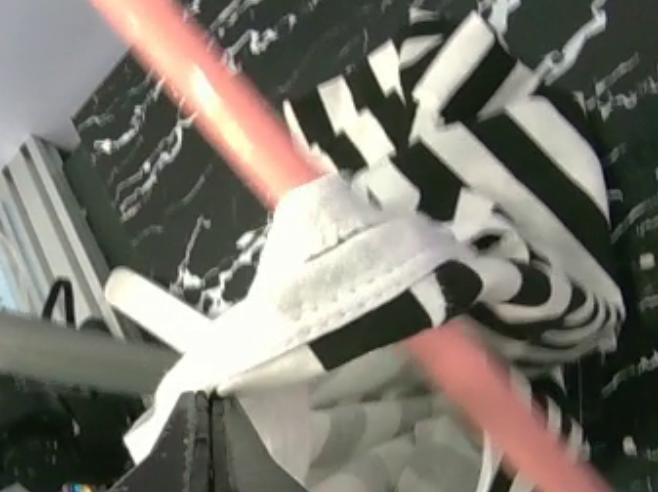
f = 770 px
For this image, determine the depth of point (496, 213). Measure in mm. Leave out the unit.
382
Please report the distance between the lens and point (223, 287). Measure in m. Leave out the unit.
0.528
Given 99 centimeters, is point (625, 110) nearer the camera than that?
Yes.
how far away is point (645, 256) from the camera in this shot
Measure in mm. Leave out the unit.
399
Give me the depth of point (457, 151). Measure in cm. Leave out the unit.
40.2
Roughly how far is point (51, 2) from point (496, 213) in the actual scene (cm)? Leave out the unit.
41.7
